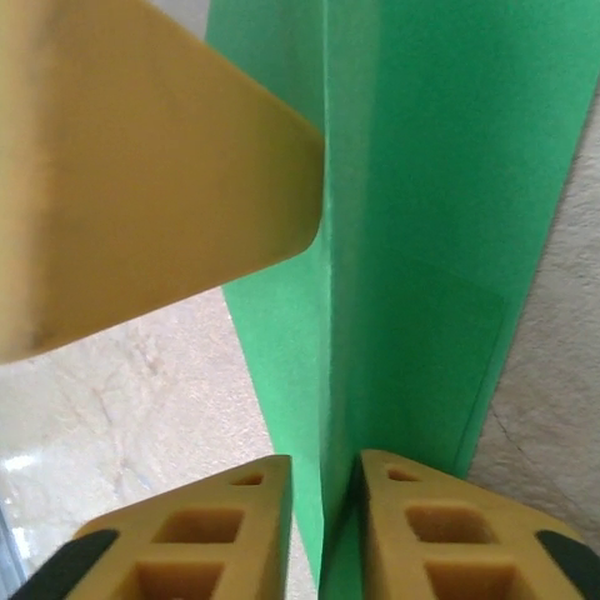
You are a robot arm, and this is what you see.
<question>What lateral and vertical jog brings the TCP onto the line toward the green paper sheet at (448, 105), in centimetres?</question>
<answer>Move 1.8 cm right and 6.5 cm up.</answer>
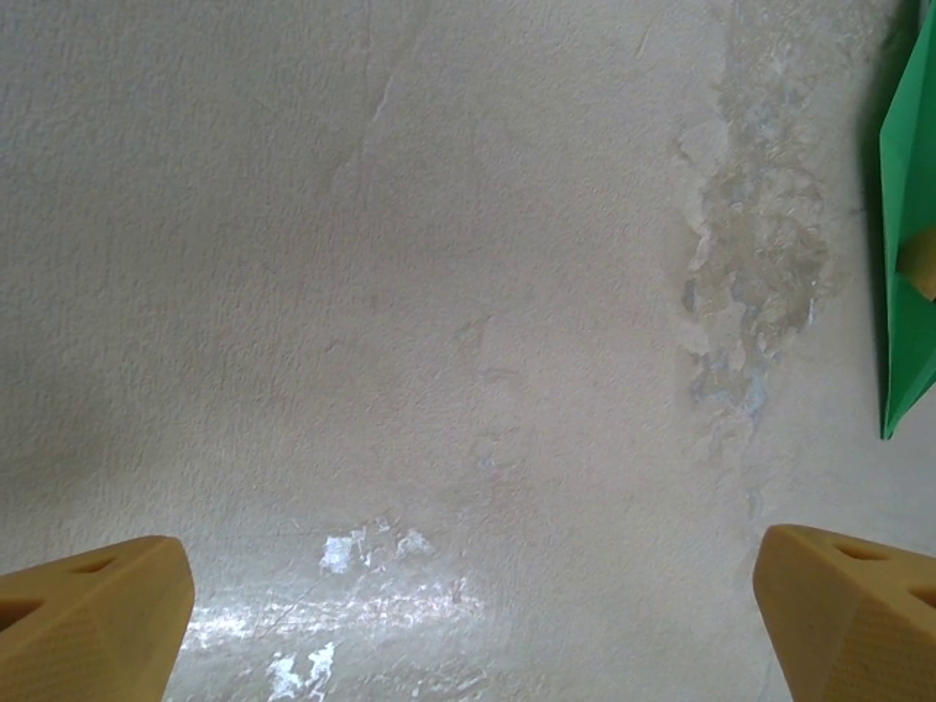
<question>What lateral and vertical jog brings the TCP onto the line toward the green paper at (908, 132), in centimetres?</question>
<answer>Move 17.7 cm right and 5.0 cm up.</answer>
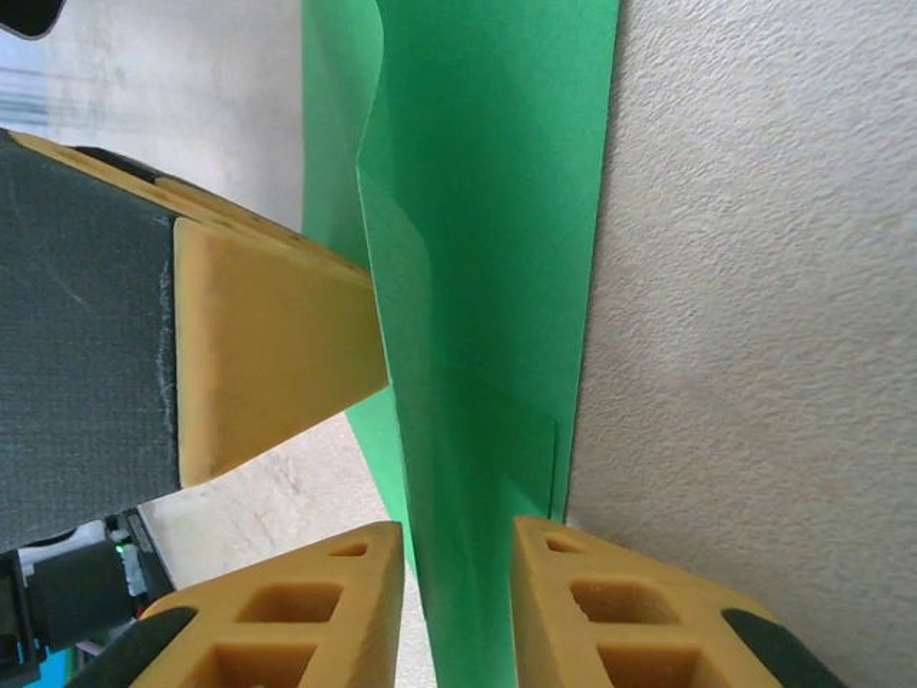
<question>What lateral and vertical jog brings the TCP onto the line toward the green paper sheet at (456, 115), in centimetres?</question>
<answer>Move 0.1 cm left and 6.3 cm up.</answer>
